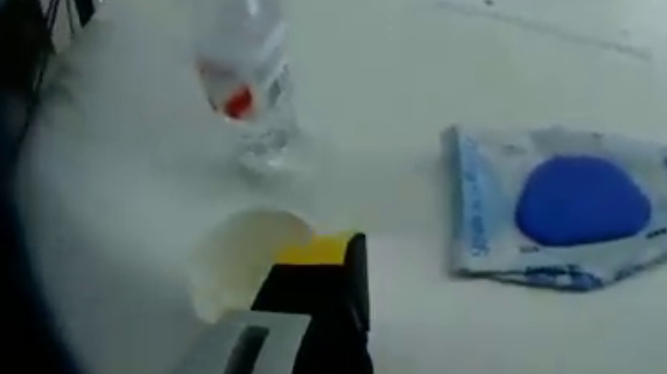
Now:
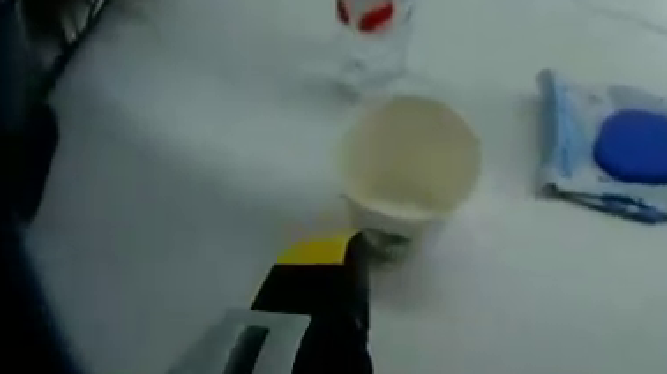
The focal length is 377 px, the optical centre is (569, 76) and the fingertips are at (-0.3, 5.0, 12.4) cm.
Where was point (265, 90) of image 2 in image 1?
[176, 176]
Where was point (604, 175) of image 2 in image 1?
[528, 243]
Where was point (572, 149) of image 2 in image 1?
[488, 215]
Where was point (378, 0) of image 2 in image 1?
[234, 88]
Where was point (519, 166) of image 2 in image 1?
[430, 240]
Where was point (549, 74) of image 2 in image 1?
[455, 132]
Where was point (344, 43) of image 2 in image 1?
[227, 125]
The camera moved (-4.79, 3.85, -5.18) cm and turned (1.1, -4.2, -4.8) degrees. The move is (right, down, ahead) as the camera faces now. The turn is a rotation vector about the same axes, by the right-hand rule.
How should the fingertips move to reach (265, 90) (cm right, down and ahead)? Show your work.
Same point in image 1: (176, 176)
Lens distortion: too large to triangulate
Depth ≈ 20.9 cm
Right of the camera ≈ -22.4 cm
Down from the camera ≈ 1.0 cm
Offset = (right, down, depth) - fingertips = (-22.4, 1.0, 20.9) - (-0.3, 5.0, 12.4) = (-22.1, -4.0, 8.5) cm
Would the fingertips close on that exact spot? no
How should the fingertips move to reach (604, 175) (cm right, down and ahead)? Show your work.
Same point in image 1: (528, 243)
Lens distortion: too large to triangulate
Depth ≈ 29.2 cm
Right of the camera ≈ 2.8 cm
Down from the camera ≈ 7.9 cm
Offset = (right, down, depth) - fingertips = (2.8, 7.9, 29.2) - (-0.3, 5.0, 12.4) = (3.1, 2.9, 16.8) cm
Would the fingertips close on that exact spot? no
